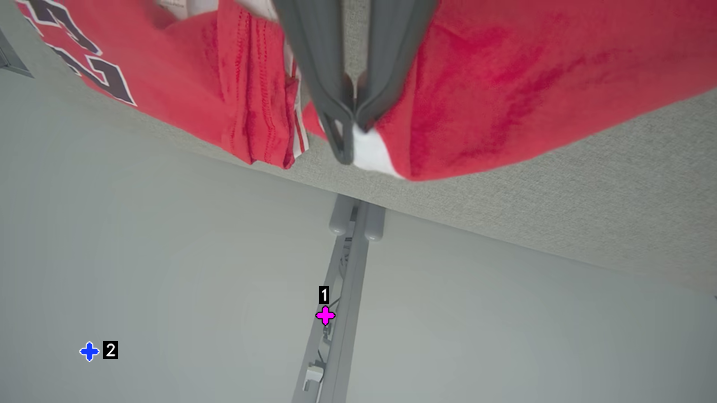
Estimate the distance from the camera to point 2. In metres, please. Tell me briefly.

Roughly 0.344 metres from the viewpoint.

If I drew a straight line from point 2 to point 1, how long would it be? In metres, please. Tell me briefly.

Roughly 0.323 metres.

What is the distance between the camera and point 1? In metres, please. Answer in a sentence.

Point 1 sits about 0.456 metres away.

